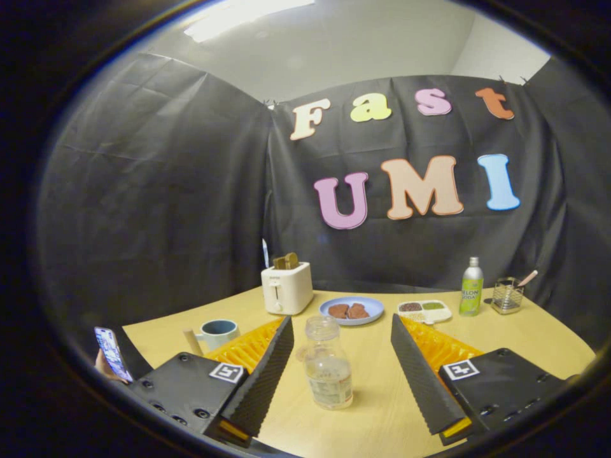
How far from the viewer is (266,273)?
2.121 feet

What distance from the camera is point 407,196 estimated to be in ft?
2.85

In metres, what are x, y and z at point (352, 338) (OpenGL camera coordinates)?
(0.105, -0.315, -0.448)

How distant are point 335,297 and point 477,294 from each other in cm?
52.6

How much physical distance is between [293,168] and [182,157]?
0.70 meters

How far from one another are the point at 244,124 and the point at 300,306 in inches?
55.48

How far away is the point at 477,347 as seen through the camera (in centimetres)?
25.8

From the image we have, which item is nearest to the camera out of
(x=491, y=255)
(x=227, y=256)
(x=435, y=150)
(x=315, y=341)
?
(x=315, y=341)

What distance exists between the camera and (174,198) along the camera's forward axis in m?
0.88

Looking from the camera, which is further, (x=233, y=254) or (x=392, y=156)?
(x=233, y=254)

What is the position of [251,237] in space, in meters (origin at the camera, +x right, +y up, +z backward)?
(-0.336, -0.058, -1.269)

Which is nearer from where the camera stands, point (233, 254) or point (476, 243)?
point (476, 243)

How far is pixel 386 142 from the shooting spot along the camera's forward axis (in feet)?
3.10

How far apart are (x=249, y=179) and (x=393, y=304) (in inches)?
46.11

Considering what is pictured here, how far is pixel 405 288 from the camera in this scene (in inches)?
34.06

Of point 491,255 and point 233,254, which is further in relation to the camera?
point 233,254

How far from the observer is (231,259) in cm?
111.6

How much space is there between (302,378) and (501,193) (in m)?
1.03

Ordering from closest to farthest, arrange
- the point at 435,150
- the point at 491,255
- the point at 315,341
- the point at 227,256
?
1. the point at 315,341
2. the point at 491,255
3. the point at 435,150
4. the point at 227,256

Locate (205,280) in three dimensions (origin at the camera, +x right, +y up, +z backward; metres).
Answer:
(-0.522, -0.284, -0.949)

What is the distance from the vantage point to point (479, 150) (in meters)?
0.65

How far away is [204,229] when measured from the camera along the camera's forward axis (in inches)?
39.68

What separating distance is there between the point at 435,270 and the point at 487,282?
258 millimetres
